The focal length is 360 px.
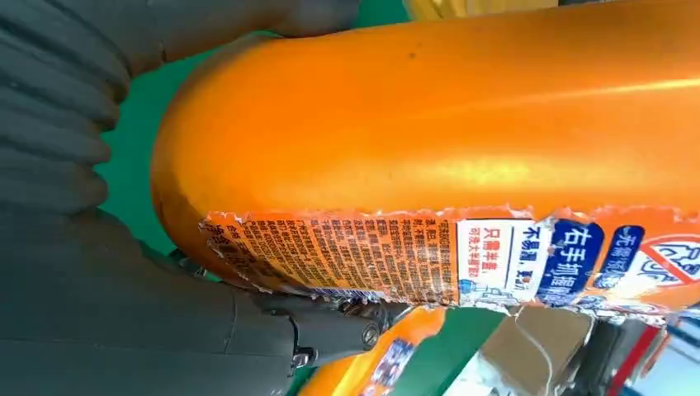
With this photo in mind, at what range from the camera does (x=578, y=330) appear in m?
0.668

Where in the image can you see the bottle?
(462, 124)

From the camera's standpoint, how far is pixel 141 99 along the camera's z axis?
0.663 feet

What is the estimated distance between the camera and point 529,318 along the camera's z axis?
2.340ft

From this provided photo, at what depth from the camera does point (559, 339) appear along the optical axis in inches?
26.43

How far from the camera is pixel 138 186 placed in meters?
0.221

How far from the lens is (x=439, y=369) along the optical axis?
0.638 meters

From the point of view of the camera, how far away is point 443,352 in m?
0.619

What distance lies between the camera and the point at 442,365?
63.7cm
